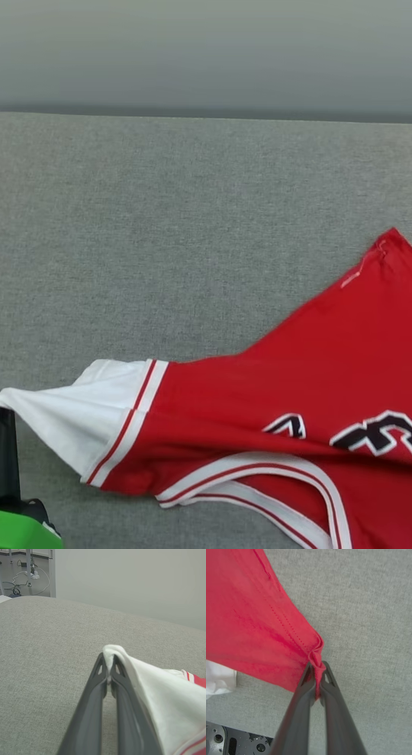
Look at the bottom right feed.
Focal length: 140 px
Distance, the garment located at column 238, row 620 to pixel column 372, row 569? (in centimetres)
About 13.1 centimetres.
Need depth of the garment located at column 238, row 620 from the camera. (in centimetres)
About 13.1 centimetres.
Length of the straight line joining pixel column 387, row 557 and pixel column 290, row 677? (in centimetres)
About 14.1 centimetres.
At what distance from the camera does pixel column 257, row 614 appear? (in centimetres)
About 12.9 centimetres.
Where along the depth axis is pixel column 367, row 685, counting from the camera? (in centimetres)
About 14.1 centimetres.
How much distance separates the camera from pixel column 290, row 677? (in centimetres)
About 13.8 centimetres.
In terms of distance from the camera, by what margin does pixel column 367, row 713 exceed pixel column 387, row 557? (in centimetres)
About 2.9 centimetres.
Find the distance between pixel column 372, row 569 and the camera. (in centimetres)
About 12.2 centimetres.
